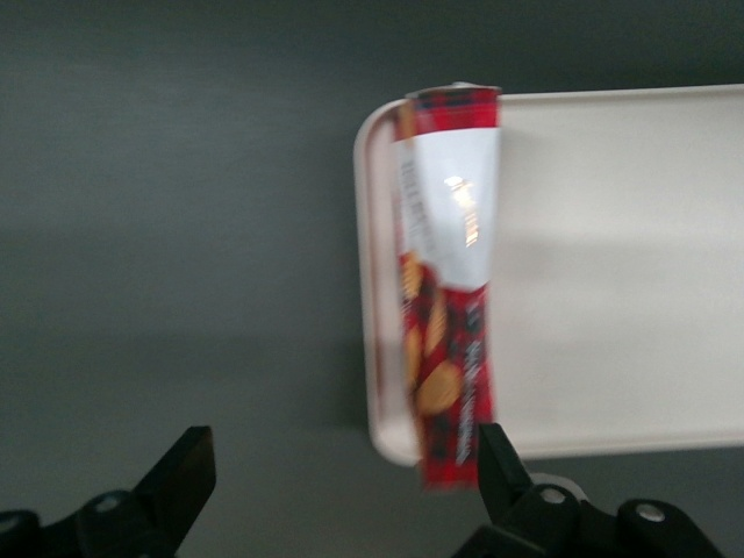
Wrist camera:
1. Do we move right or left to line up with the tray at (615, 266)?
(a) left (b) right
(b) right
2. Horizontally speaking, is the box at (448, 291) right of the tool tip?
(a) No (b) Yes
(b) Yes
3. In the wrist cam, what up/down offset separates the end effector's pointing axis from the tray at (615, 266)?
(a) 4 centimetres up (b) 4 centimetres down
(a) 4 centimetres up
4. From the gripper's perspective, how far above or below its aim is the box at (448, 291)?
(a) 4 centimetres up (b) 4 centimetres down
(a) 4 centimetres up
